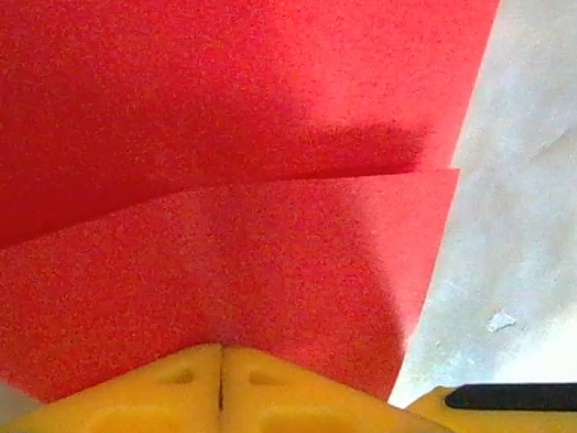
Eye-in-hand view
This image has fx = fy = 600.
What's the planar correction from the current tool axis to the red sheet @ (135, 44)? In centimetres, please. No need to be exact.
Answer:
1 cm to the left / 5 cm up
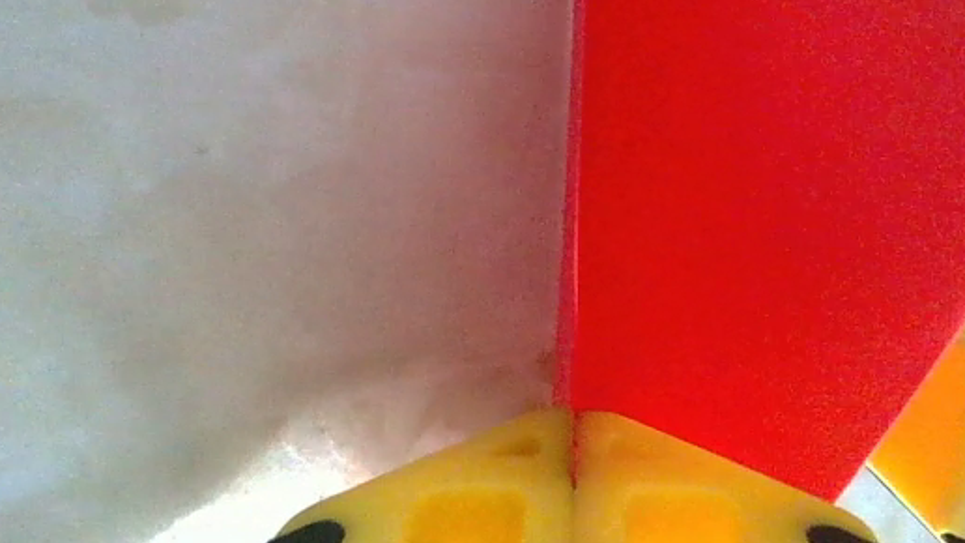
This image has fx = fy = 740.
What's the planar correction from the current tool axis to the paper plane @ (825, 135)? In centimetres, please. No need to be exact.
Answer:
4 cm to the right / 3 cm up
